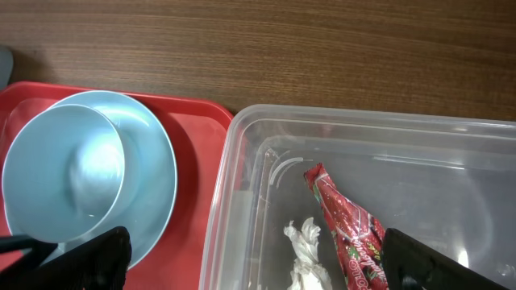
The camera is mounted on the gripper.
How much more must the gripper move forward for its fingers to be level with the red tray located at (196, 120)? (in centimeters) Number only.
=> 18
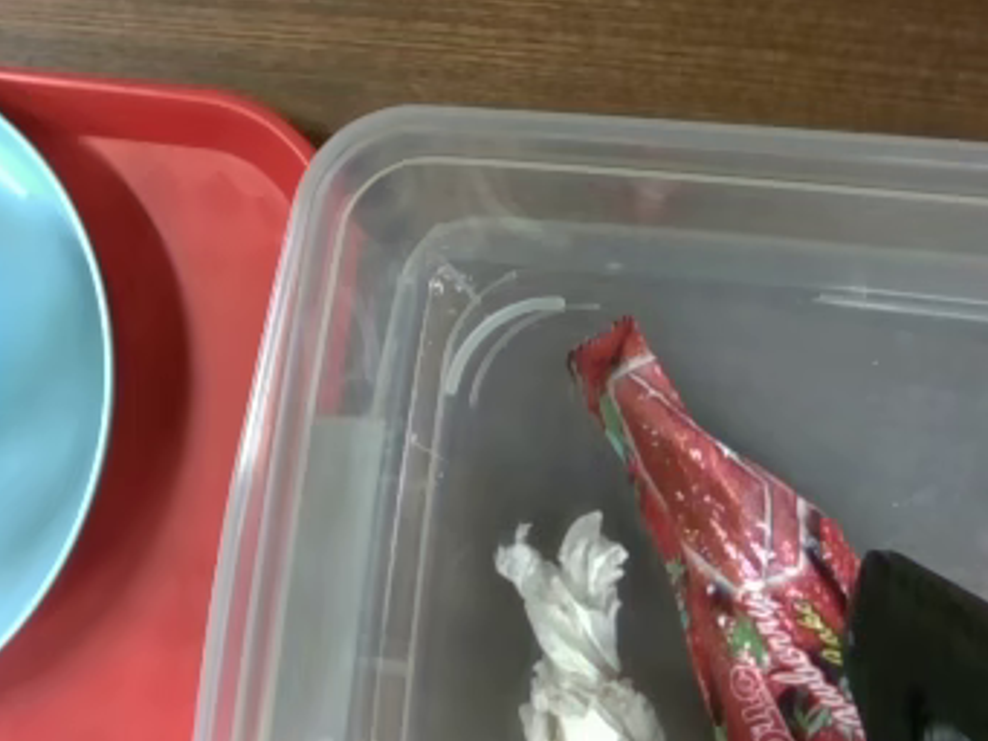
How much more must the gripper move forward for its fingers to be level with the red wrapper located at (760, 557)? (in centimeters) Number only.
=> 9
